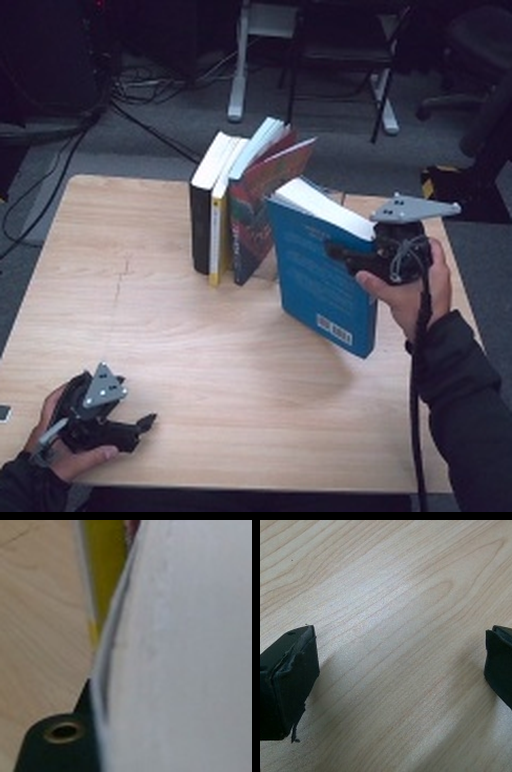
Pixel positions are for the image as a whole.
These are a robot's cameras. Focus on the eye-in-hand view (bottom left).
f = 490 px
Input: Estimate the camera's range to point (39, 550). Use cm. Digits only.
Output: 45.6
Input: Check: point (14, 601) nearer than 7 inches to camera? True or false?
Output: False
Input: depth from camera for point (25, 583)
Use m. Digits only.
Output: 0.431
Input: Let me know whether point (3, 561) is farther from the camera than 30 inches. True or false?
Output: False
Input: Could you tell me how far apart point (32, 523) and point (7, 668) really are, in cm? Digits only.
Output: 16.9
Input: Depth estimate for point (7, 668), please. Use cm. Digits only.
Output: 37.9
